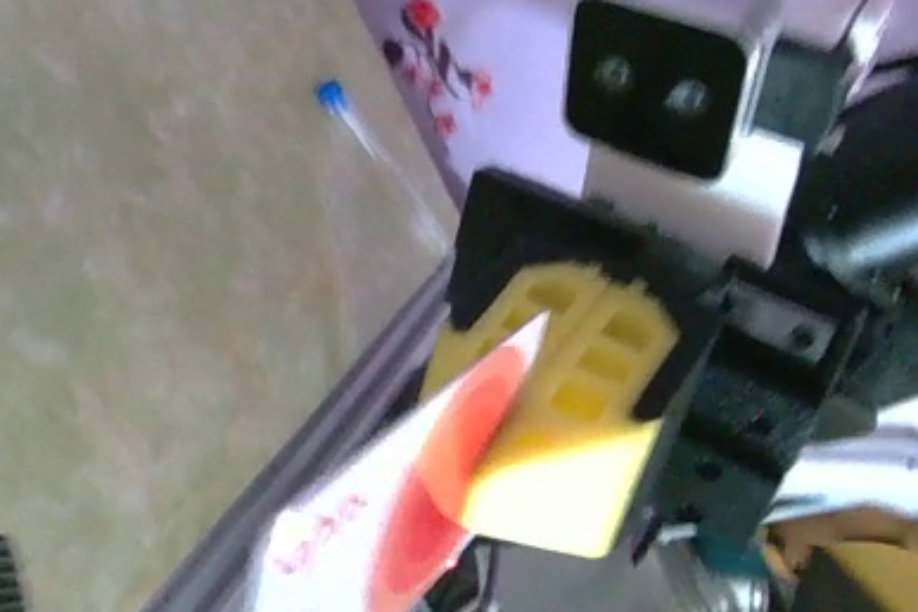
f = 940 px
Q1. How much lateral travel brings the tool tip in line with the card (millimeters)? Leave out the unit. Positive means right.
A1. -8

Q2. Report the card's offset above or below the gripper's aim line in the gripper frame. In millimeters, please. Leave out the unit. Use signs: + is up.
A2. -42

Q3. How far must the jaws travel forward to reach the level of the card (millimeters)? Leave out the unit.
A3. 29

